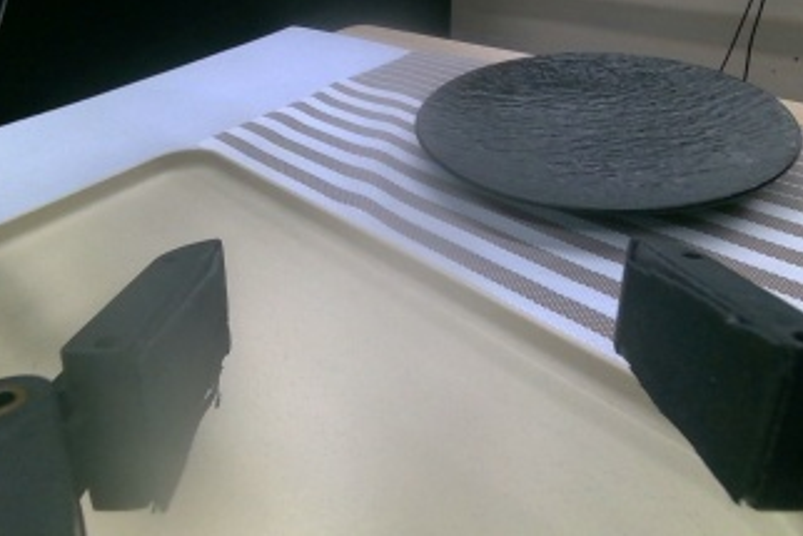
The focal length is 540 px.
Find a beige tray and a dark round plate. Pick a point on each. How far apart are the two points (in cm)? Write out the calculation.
Beige tray: at (415, 417), depth ≈ 18.8 cm
Dark round plate: at (574, 130), depth ≈ 33.5 cm
Offset across the image ≈ 16.9 cm
Depth offset = 33.5 − 18.8 = 14.7 cm
Straight-line distance = √(offset across the image² + depth offset²) = √(16.9² + 14.7²) = 22.4 cm
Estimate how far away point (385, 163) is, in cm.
34.3
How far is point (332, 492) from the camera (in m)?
0.170
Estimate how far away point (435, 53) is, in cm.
49.7
